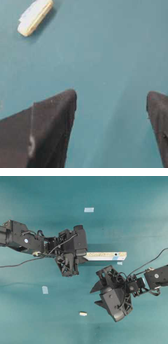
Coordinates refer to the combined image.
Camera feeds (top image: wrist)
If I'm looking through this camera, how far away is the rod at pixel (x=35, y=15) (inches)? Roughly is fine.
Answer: About 8 in.
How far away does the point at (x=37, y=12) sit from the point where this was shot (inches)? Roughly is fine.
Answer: Its depth is about 8 in.
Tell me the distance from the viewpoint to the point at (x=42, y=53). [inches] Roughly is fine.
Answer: It's roughly 8 in from the lens.
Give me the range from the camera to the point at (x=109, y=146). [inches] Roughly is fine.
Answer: About 8 in.
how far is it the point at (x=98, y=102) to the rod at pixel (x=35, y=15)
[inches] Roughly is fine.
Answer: About 2 in, straight-line.
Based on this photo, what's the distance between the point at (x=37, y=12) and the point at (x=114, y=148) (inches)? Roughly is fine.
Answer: About 3 in.
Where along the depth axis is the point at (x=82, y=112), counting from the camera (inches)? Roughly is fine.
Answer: 8 in or so.
